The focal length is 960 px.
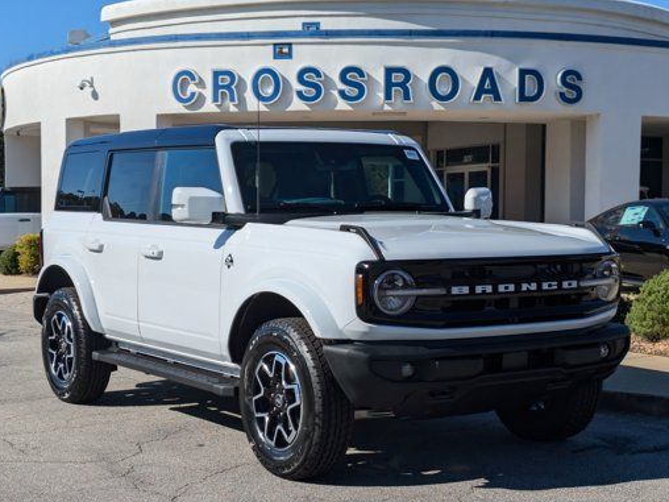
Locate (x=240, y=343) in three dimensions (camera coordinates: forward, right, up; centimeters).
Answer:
(600, -58, -57)

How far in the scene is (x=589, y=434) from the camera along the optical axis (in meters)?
6.76

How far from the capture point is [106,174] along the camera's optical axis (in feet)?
25.4

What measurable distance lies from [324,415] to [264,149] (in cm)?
216

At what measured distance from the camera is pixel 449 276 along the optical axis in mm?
5127

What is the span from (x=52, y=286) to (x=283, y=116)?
1315 cm

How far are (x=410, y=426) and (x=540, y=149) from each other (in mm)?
18871

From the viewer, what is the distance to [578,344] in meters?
5.43

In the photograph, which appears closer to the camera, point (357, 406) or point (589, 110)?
point (357, 406)

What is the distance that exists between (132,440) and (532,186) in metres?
20.0

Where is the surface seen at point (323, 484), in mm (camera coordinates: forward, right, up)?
(5448, -63, -1316)

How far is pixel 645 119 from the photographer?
21.2 meters

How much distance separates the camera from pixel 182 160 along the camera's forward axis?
270 inches

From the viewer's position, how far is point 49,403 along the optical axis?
25.8ft

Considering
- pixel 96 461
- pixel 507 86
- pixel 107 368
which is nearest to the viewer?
pixel 96 461

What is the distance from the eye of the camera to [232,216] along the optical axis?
20.0 ft

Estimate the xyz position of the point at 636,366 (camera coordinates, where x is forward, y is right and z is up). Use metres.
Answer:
(8.74, 2.76, -1.06)

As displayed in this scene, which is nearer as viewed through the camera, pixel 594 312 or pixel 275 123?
pixel 594 312

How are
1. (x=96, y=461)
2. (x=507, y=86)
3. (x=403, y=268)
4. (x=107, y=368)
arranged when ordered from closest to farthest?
(x=403, y=268) → (x=96, y=461) → (x=107, y=368) → (x=507, y=86)

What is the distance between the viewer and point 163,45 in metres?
21.0

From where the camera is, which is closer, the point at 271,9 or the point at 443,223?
the point at 443,223

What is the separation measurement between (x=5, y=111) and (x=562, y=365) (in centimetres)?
2332

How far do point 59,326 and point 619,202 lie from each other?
1507 cm
